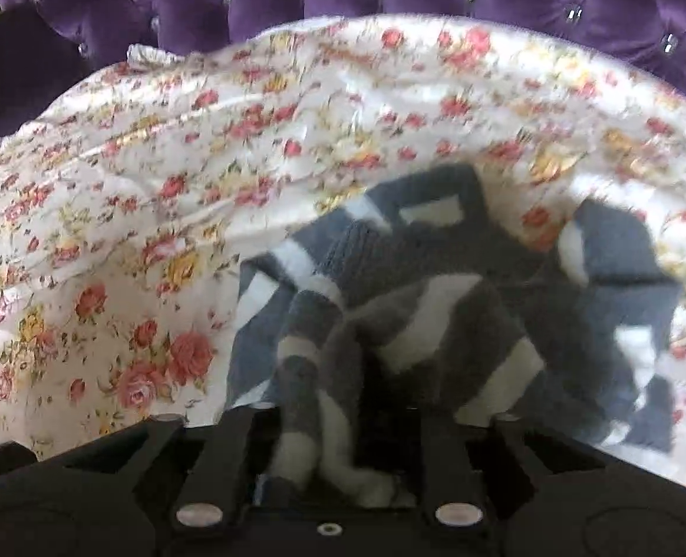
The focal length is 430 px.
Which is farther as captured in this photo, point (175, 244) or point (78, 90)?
point (78, 90)

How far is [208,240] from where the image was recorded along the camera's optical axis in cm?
23.9

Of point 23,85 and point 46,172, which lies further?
point 23,85

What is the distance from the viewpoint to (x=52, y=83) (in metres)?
0.44

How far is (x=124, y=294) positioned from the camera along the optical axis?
0.753 feet

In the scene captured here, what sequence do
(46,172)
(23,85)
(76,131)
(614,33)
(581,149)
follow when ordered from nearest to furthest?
(581,149) < (614,33) < (46,172) < (76,131) < (23,85)

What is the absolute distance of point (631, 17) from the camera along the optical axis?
270 millimetres

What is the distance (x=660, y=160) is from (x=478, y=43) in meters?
0.18

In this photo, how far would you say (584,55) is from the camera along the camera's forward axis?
0.30 metres

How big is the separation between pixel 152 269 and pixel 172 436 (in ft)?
0.58

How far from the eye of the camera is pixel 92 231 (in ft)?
0.91

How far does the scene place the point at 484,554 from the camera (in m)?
0.05

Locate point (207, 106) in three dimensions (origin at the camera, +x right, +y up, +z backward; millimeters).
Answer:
(-114, 147, -343)

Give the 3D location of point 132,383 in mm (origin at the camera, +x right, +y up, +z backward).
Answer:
(-104, -52, -198)

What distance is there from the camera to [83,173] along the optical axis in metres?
0.32

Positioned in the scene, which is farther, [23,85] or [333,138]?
[23,85]

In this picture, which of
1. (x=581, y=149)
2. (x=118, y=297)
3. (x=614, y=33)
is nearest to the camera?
(x=118, y=297)

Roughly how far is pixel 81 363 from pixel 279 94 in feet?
0.84

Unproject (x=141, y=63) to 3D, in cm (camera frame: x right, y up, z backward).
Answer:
(-24.3, 26.3, -45.0)

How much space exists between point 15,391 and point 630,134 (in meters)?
0.46

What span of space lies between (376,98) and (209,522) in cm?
30.9

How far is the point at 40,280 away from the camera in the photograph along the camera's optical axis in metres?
0.26

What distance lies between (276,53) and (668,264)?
381 mm
